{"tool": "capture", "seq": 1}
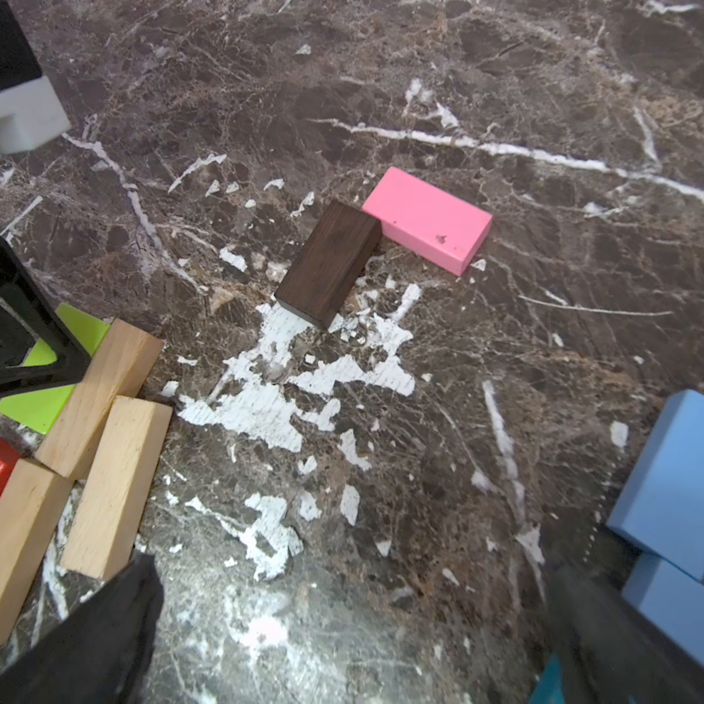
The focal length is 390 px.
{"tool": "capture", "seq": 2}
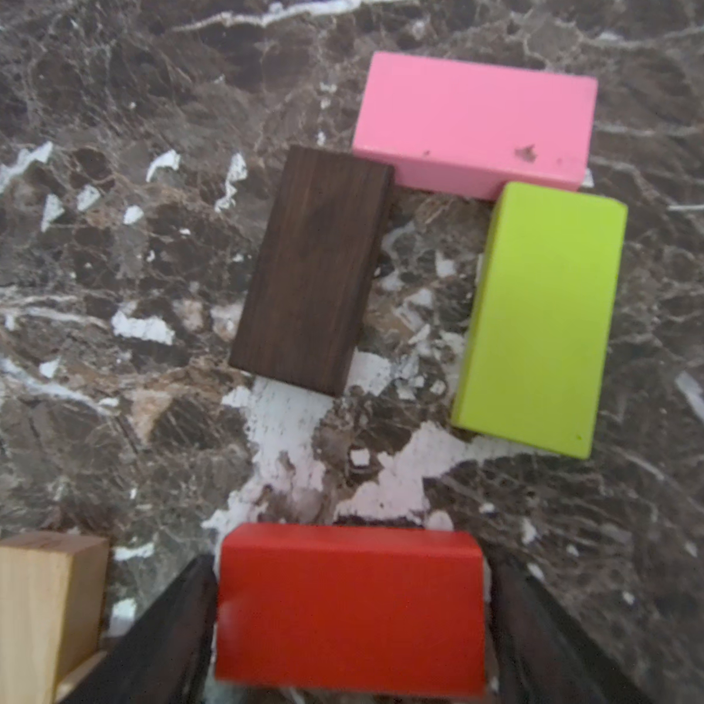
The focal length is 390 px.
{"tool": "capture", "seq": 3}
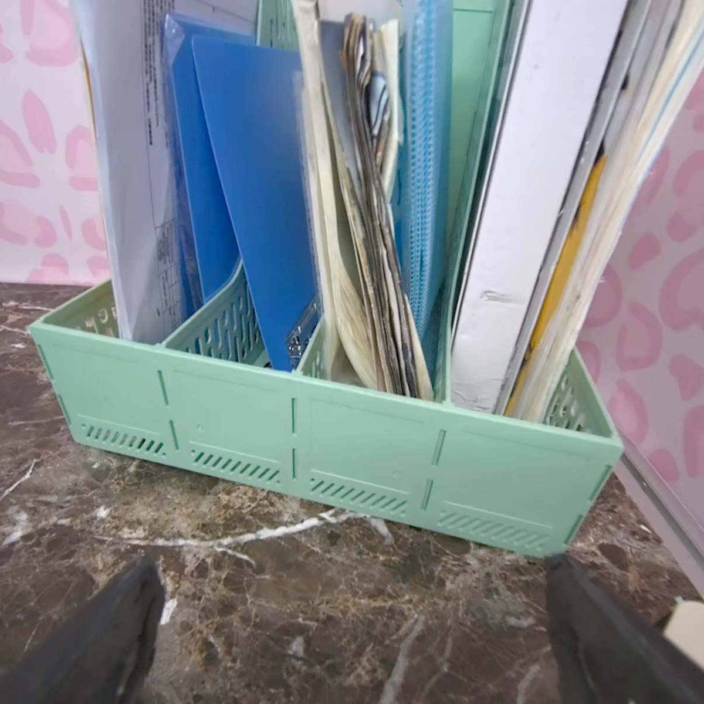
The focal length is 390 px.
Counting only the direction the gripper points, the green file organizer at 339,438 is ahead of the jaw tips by 4.5 inches.
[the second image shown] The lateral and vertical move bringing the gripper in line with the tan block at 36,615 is 3.1 inches left and 0.4 inches down.
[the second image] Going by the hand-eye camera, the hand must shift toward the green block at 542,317 up.
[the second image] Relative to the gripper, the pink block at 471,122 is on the right.
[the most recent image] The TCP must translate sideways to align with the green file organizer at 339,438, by 0.3 inches left.
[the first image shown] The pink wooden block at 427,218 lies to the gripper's right.
